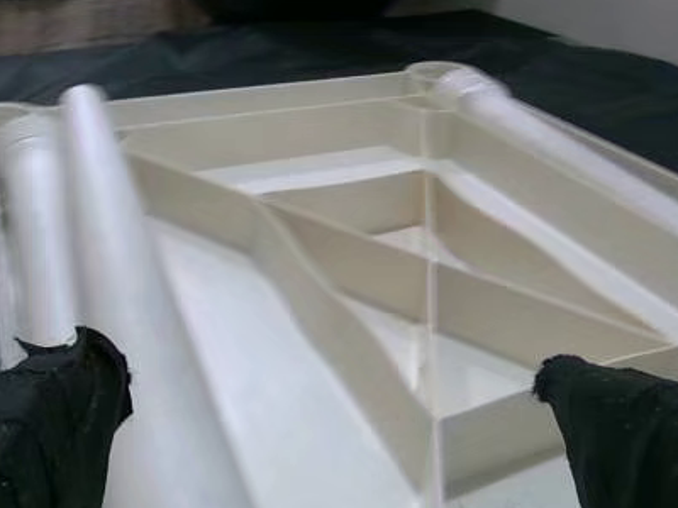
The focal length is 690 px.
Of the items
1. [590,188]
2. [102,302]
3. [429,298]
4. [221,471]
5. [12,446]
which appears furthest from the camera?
[590,188]

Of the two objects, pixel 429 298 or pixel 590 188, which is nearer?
pixel 429 298

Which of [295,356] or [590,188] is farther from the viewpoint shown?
[590,188]

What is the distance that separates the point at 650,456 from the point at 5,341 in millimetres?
257

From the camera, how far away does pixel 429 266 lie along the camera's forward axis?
307mm

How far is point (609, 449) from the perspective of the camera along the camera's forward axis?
88 mm

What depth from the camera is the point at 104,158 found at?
342mm

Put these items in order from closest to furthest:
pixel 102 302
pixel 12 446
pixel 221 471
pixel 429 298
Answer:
pixel 12 446 < pixel 221 471 < pixel 102 302 < pixel 429 298

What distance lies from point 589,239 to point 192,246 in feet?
0.70

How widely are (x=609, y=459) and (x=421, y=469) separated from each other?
5.60 inches

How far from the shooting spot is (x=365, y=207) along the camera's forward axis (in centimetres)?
37.4

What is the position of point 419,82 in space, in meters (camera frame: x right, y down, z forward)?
(0.060, -0.129, 0.534)

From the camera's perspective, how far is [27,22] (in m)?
0.96

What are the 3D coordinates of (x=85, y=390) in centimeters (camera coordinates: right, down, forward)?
(-3.3, 1.8, 8.8)

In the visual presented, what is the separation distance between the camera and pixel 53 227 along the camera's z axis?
29.8cm

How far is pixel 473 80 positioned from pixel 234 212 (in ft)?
0.74

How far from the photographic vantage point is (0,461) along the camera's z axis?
2.53 inches

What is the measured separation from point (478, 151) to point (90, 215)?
0.26 meters

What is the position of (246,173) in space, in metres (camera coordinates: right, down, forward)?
(-0.058, -0.050, 0.436)

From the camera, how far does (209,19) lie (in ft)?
2.88

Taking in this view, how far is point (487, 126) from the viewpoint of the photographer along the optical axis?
0.45 metres

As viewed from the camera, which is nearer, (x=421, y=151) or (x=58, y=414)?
(x=58, y=414)
